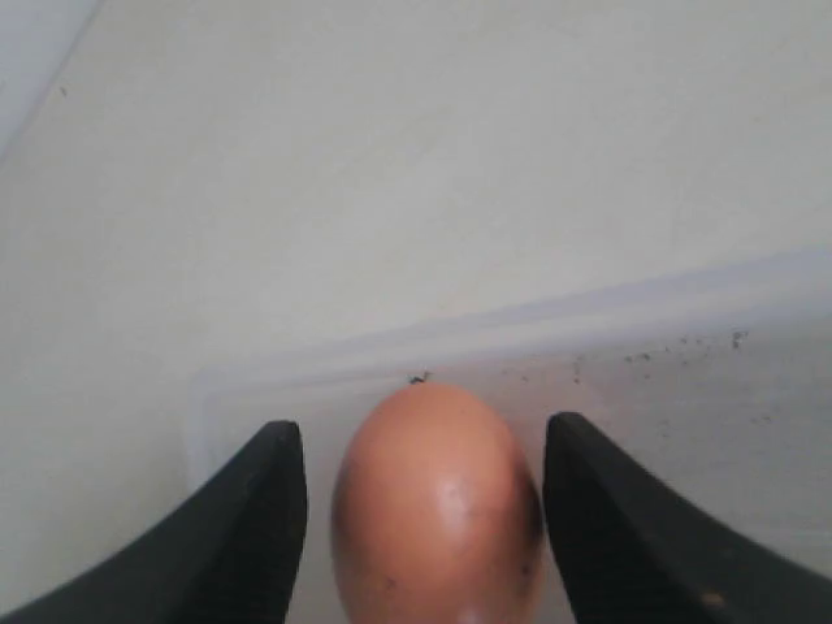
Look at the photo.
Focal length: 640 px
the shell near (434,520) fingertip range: 0.6 in.
